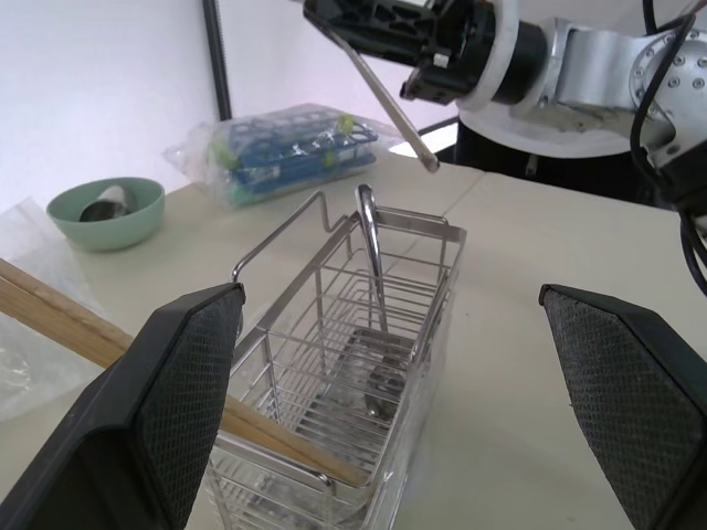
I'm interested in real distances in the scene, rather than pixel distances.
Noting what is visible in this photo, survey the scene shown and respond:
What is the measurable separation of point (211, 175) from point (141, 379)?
2.062ft

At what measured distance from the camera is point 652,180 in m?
0.266

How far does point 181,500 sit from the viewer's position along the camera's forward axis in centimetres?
6.8

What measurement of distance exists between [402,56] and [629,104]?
0.139 m

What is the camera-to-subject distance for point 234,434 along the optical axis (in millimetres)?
194

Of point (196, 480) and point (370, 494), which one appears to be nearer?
point (196, 480)

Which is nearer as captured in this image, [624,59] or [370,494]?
[370,494]

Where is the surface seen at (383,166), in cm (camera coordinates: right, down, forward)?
(5.4, -18.0, 78.8)

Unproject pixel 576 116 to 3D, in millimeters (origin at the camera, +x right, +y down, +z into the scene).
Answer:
(141, -95, 275)

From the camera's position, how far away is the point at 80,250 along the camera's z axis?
0.544m

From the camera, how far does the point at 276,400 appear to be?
268mm

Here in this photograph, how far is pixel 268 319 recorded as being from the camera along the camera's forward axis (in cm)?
22.9

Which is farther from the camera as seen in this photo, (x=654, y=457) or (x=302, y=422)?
(x=302, y=422)

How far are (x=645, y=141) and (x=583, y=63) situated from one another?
0.203 feet

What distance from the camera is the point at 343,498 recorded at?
0.156m

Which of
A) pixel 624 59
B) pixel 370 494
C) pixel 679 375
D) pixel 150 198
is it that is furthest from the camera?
pixel 150 198

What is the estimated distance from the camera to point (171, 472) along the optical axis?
65 millimetres

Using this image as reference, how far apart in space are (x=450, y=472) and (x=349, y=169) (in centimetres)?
52.1

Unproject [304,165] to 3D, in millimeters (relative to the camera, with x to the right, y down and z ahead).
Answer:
(-75, -152, 660)

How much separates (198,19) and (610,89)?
88.1 cm

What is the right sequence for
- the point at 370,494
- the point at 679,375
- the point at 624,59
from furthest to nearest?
the point at 624,59, the point at 370,494, the point at 679,375

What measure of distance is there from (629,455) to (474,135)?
82.2 centimetres

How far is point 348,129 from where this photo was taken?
2.346ft
